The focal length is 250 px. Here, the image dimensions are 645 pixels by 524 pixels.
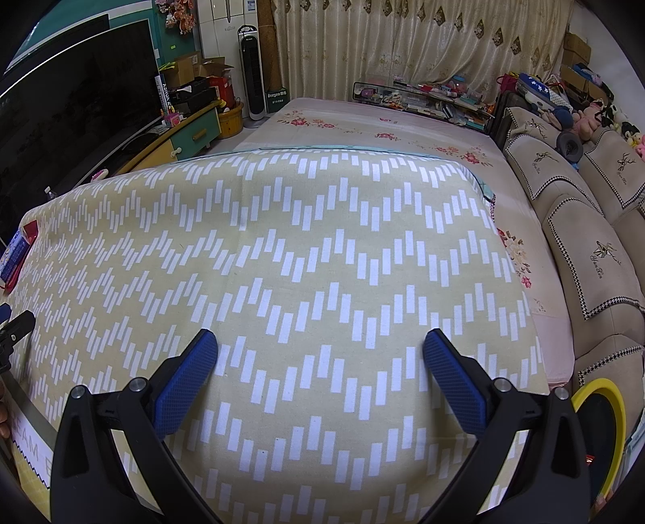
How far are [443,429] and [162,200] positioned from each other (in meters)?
0.223

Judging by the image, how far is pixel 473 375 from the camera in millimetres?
68

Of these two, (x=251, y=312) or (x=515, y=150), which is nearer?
(x=251, y=312)

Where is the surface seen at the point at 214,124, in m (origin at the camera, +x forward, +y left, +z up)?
(1.553, 0.801, 1.065)

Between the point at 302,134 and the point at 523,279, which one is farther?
the point at 302,134

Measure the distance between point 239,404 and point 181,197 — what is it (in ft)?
0.459

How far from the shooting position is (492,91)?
149.5cm

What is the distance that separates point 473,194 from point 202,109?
6.162 feet

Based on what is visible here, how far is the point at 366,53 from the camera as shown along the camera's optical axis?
5.491 feet

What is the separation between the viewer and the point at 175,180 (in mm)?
157

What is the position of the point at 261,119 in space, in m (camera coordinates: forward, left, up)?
(1.844, 0.508, 1.255)

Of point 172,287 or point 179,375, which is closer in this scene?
point 179,375

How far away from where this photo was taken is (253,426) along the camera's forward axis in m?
0.088

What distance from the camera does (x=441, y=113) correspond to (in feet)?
5.324

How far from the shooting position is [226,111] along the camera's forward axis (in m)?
1.624

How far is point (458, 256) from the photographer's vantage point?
124mm

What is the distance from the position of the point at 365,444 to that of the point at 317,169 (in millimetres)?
157
